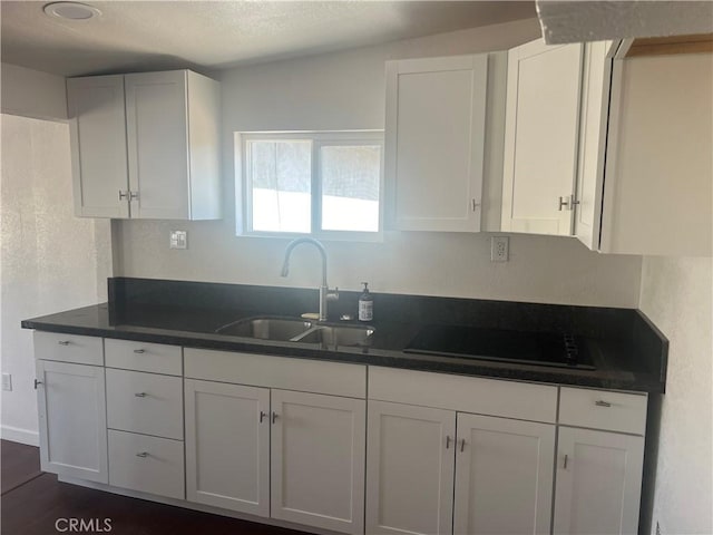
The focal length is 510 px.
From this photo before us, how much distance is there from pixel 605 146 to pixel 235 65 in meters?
1.97

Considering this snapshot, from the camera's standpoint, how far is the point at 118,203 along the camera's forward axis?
105 inches

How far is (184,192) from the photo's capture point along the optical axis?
2557 millimetres

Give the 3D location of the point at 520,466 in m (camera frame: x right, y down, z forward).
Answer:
(0.61, 0.74, 1.90)

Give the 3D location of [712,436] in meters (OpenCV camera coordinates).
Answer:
(0.90, 0.43, 1.29)

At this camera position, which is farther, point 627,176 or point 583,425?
point 583,425

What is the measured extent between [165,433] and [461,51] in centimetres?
222

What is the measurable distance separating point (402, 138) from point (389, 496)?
1.49 meters

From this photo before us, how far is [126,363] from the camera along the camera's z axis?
238 centimetres

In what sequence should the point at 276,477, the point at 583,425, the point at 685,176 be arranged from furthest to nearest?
1. the point at 276,477
2. the point at 583,425
3. the point at 685,176

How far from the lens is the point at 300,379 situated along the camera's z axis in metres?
2.12

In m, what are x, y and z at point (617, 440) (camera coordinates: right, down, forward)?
(0.91, 0.60, 1.78)

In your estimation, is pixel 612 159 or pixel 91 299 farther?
pixel 91 299

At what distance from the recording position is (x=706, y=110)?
4.02ft

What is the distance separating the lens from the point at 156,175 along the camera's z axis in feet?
8.52

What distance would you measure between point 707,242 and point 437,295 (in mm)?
1352

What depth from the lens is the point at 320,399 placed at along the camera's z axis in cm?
211

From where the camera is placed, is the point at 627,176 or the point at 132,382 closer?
the point at 627,176

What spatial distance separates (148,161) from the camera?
259cm

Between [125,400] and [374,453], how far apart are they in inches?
48.0

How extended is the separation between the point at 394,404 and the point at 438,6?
157 centimetres

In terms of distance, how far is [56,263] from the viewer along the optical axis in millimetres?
3055

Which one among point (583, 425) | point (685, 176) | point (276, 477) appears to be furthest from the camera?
point (276, 477)
